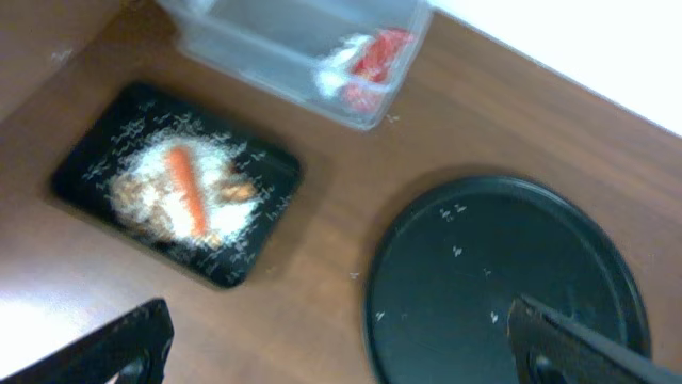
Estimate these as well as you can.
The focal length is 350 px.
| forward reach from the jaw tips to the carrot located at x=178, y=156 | 34.0 cm |
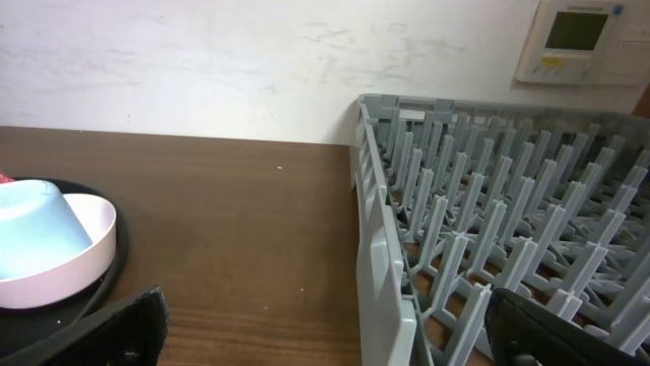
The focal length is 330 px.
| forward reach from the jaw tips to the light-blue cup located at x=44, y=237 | 14.9 cm |
